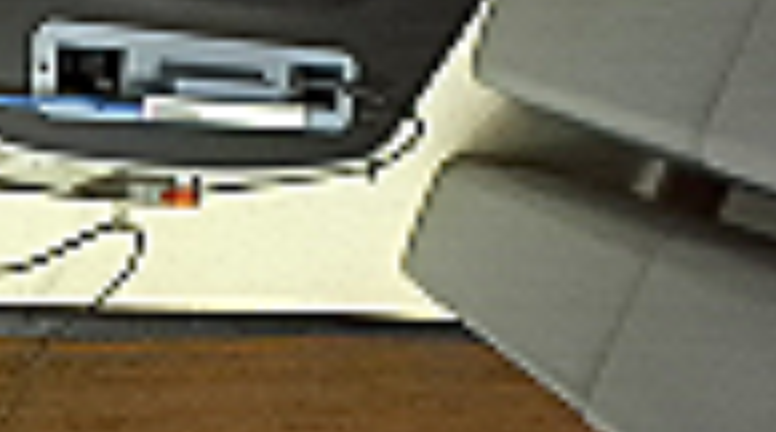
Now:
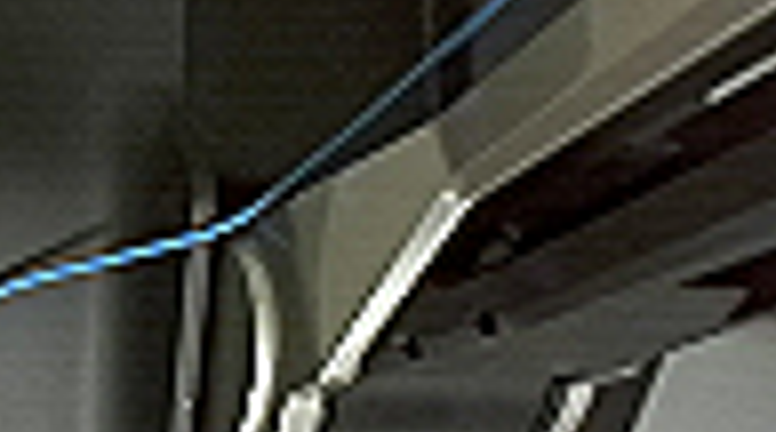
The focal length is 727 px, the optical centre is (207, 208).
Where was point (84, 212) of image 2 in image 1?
out of view
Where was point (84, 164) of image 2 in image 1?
out of view
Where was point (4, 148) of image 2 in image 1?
out of view
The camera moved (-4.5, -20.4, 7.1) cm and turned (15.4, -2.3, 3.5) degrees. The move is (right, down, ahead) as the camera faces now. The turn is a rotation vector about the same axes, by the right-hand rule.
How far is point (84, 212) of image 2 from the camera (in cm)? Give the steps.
In image 1: out of view, so can't triangulate
Depth ≈ 34.3 cm
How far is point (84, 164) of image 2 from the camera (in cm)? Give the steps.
In image 1: out of view, so can't triangulate
Depth ≈ 34.4 cm
